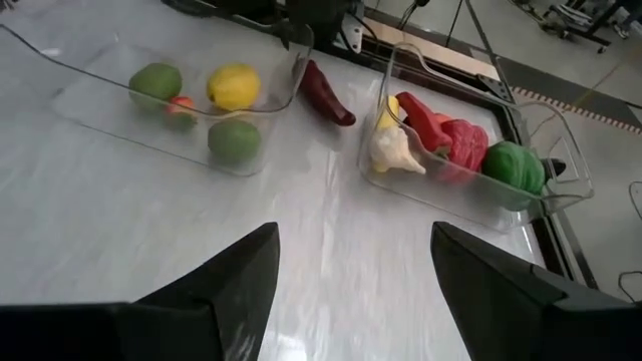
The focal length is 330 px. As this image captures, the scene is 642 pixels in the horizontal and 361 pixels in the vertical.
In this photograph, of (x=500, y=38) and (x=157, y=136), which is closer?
(x=157, y=136)

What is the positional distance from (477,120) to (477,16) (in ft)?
12.957

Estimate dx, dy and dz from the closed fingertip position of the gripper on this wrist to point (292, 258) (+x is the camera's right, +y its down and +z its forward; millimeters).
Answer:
(-40, 57, 215)

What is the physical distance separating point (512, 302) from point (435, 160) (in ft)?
1.028

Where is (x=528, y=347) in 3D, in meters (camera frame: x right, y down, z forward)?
(0.040, 0.032, 0.063)

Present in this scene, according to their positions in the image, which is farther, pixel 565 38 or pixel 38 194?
pixel 565 38

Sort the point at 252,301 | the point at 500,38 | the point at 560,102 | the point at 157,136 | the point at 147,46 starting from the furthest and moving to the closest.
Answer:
the point at 500,38 > the point at 560,102 > the point at 147,46 > the point at 157,136 > the point at 252,301

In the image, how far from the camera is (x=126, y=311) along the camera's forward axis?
1.46 inches

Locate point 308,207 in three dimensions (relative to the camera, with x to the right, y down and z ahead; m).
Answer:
(-0.015, 0.028, 0.366)

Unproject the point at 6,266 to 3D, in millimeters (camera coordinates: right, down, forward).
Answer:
(-243, 65, 248)

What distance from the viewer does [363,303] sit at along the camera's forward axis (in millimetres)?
318

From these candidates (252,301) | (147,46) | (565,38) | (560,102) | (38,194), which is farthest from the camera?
(565,38)

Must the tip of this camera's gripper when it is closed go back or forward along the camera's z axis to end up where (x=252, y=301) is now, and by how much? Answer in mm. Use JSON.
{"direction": "back", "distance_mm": 30}

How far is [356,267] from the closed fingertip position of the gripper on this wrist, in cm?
24.3

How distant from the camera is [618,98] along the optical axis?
3.454 m

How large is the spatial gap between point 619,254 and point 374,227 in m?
2.364

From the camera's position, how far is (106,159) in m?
0.325

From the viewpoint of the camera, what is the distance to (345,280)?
328mm

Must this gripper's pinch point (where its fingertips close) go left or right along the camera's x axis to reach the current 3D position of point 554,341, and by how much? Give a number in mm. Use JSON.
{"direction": "right", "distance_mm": 30}

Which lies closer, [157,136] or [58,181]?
[58,181]

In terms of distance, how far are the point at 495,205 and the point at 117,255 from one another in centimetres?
41.8

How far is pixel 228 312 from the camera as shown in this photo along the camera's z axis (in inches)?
2.55

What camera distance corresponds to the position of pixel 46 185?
0.958ft

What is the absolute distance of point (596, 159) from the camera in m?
2.544

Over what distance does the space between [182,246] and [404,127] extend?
26.1cm

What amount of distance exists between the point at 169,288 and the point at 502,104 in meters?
0.669

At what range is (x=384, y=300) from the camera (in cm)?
32.7
